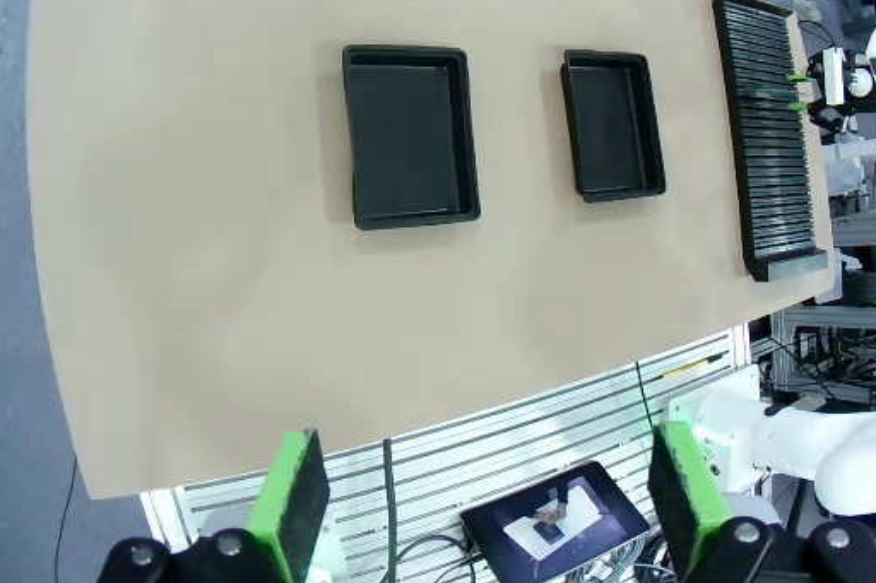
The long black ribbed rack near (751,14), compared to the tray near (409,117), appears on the right side in the image.
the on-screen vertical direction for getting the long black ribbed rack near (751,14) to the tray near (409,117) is down
